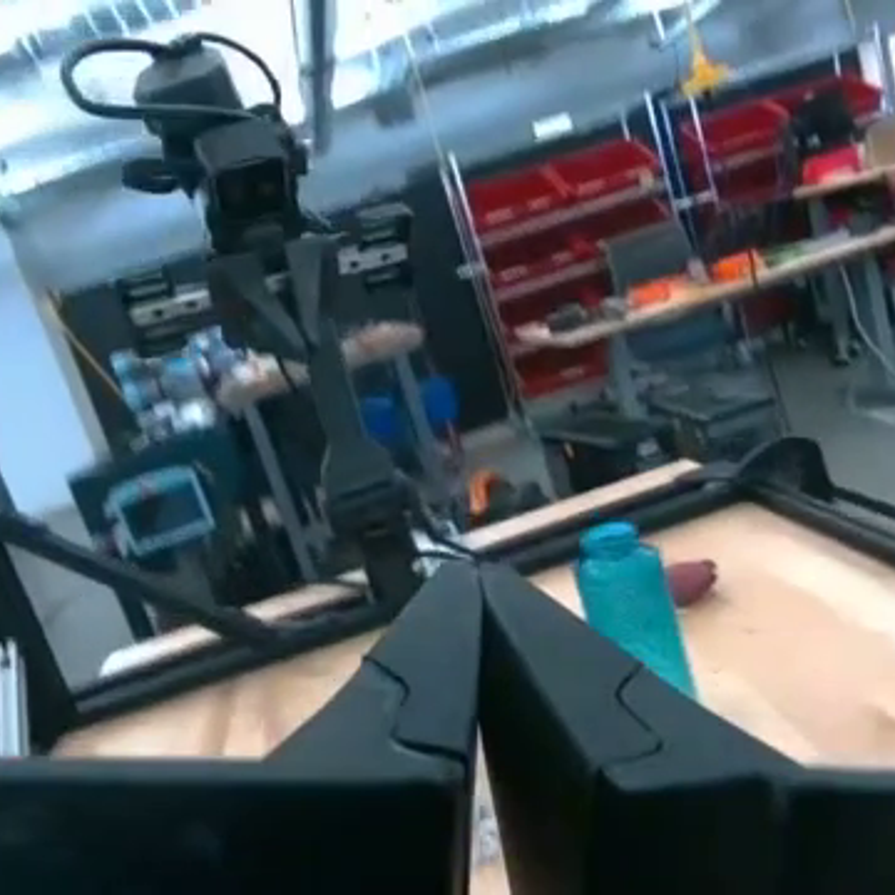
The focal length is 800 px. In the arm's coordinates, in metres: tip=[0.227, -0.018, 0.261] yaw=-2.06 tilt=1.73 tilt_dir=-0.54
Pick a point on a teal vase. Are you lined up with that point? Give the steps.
Teal vase: pixel (635, 610)
Spot straight below the gripper: below the picture
Gap right in the picture ≈ 0.071 m
Gap up in the picture ≈ 0.344 m
Picture right, in the arm's axes = (cos(yaw), sin(yaw)) = (cos(-2.06), sin(-2.06)) = (-0.470, -0.883)
Picture up, in the arm's axes = (-sin(yaw), cos(yaw)) = (0.883, -0.470)
Move = gap right · picture right + gap up · picture up = 0.071 · (-0.470, -0.883) + 0.344 · (0.883, -0.470) = (0.270, -0.224) m
New position = tip + move = (0.227, -0.018) + (0.270, -0.224) = (0.497, -0.242) m
Length of the move = √(0.270² + (-0.224)²) = 0.351 m
Lined up (within 0.02 m)? 0.351 ≥ 0.02, so no
